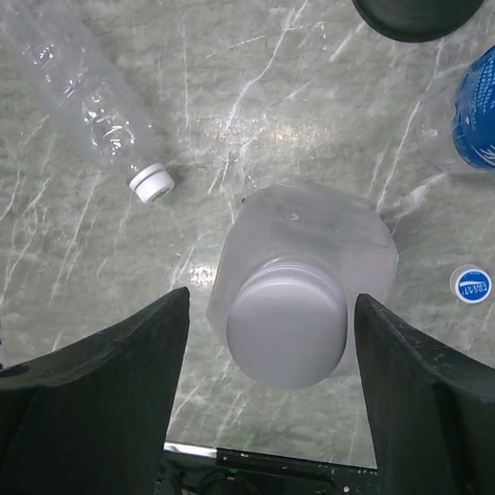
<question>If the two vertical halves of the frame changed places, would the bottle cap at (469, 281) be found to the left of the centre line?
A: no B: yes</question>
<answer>B: yes</answer>
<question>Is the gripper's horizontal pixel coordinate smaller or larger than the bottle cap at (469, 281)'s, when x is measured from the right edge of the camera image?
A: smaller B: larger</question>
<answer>B: larger</answer>
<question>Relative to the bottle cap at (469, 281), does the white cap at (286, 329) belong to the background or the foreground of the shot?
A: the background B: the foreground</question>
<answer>B: the foreground</answer>
